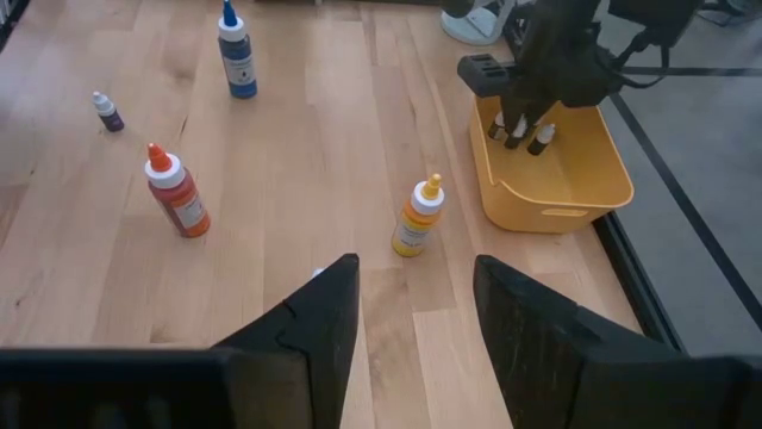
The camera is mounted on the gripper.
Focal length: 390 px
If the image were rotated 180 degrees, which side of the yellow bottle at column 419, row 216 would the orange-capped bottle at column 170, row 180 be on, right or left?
Right
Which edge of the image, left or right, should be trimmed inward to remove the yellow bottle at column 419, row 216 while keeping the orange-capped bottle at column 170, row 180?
Right
